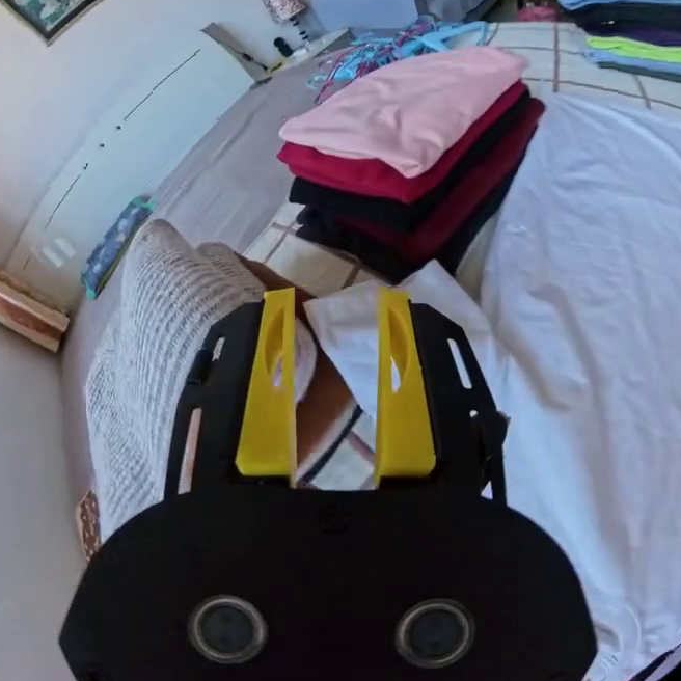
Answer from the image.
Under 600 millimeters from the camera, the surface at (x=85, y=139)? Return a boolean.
false
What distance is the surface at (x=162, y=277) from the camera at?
187 millimeters
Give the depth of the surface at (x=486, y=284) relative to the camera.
305 millimeters
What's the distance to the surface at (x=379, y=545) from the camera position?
48 millimeters
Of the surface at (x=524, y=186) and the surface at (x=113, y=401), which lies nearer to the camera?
the surface at (x=113, y=401)
